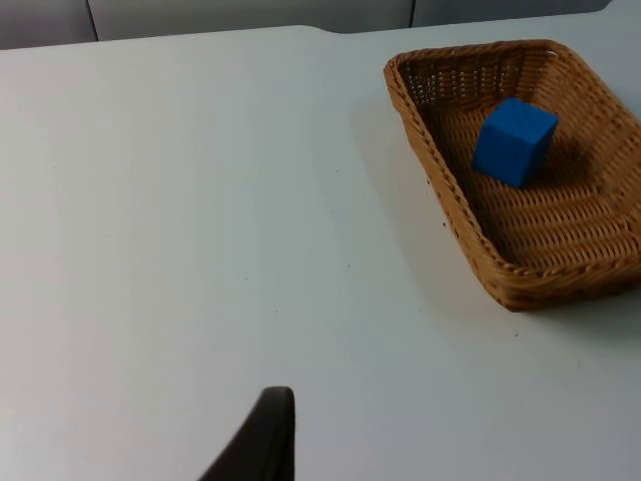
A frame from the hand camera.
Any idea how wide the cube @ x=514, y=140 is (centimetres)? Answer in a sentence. The width of the cube @ x=514, y=140 is 7 centimetres.
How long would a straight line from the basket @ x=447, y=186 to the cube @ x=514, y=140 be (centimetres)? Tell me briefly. Straight-line distance, the basket @ x=447, y=186 to the cube @ x=514, y=140: 9 centimetres.
